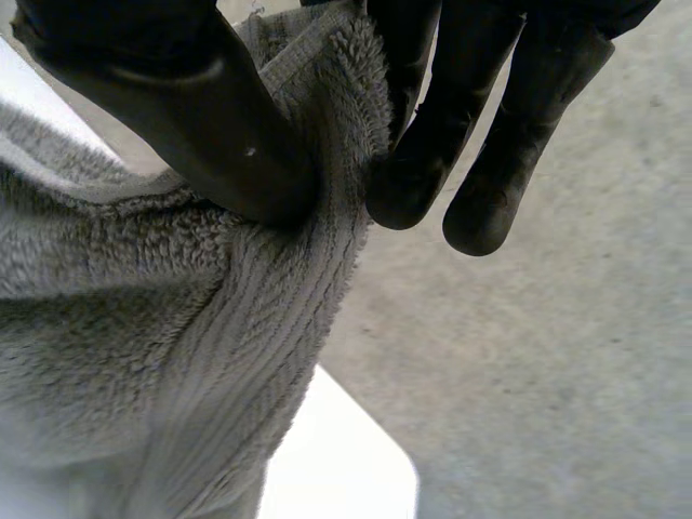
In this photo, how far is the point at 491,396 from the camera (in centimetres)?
70.4

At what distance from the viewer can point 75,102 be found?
82.1 cm

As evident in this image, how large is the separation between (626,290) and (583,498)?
353 millimetres

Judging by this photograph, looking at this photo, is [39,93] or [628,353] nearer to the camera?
[628,353]

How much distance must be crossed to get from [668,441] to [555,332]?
0.234 meters

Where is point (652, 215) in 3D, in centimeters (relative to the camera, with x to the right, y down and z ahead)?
(44.8, -5.8, 60.9)

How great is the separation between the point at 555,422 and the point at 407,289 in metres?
0.320

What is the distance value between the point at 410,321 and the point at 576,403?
29.1cm

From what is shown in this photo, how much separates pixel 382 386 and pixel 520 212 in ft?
1.223

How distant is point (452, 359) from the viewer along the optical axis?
2.335 feet

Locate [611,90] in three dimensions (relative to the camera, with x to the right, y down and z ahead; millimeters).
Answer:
(383, -236, 601)

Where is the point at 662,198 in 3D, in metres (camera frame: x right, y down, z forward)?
(0.458, -0.082, 0.603)

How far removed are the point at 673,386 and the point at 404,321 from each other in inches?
16.14

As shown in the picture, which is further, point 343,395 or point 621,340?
point 343,395

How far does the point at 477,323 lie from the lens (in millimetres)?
693

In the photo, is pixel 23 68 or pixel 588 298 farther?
pixel 23 68

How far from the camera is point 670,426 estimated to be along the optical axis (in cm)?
64.2

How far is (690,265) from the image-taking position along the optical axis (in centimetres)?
60.6

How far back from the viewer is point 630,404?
652 millimetres

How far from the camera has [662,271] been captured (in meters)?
0.616

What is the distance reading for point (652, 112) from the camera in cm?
59.2
